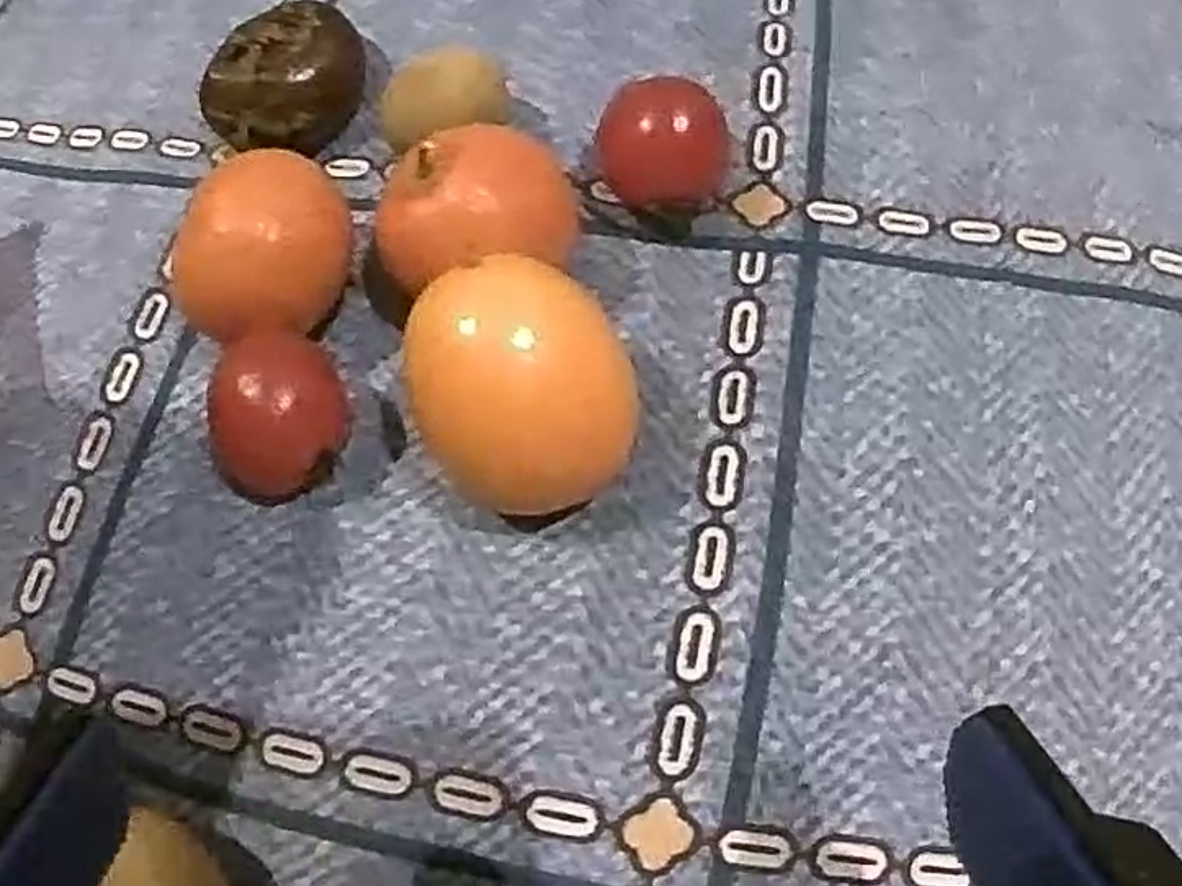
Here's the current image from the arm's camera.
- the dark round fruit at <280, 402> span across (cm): 2.7
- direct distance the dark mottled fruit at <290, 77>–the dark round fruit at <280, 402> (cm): 9.1
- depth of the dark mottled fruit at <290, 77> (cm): 22.1
